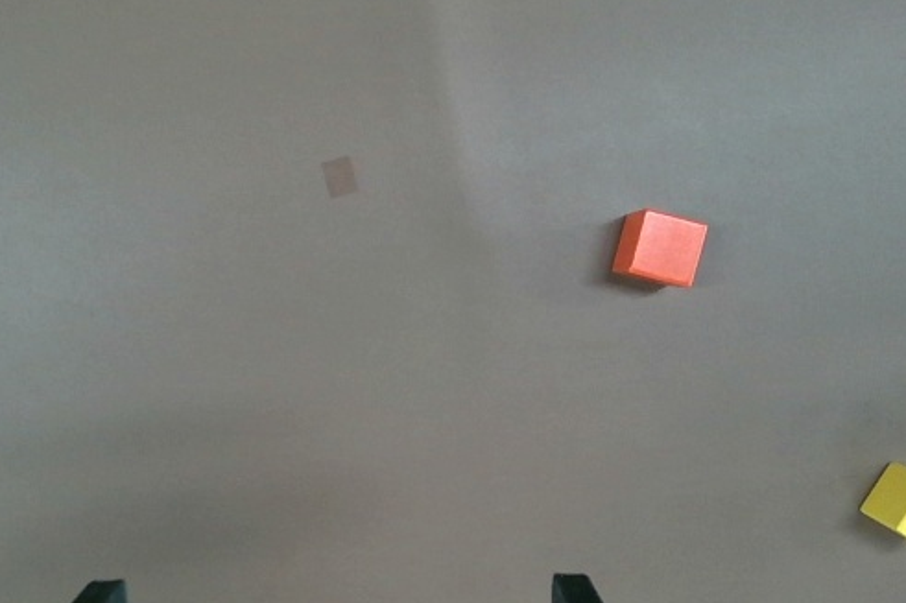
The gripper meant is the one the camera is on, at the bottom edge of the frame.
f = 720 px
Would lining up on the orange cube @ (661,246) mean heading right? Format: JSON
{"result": true}
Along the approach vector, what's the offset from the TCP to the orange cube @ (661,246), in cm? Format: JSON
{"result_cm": 38.6}
